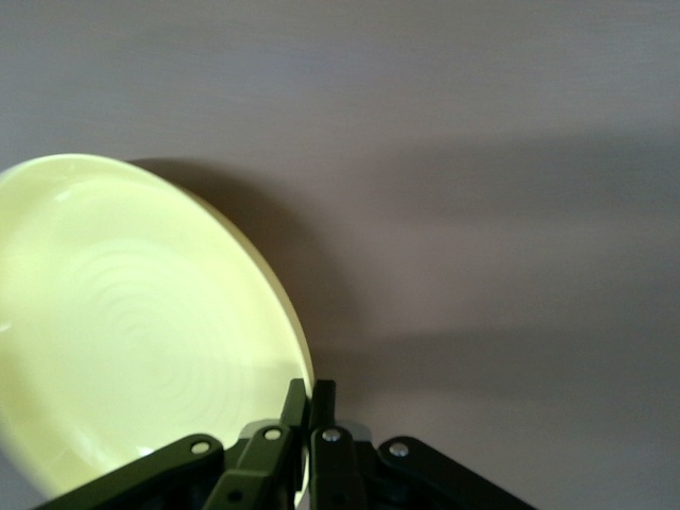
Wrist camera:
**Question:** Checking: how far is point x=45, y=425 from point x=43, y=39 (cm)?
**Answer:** 17.9

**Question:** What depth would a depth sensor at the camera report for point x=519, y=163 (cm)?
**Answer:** 15.4

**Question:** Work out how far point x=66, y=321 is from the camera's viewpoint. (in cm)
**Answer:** 19.6

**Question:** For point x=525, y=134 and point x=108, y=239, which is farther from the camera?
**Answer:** point x=108, y=239

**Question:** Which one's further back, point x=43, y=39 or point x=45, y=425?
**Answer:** point x=45, y=425

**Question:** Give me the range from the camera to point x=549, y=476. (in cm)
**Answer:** 19.3

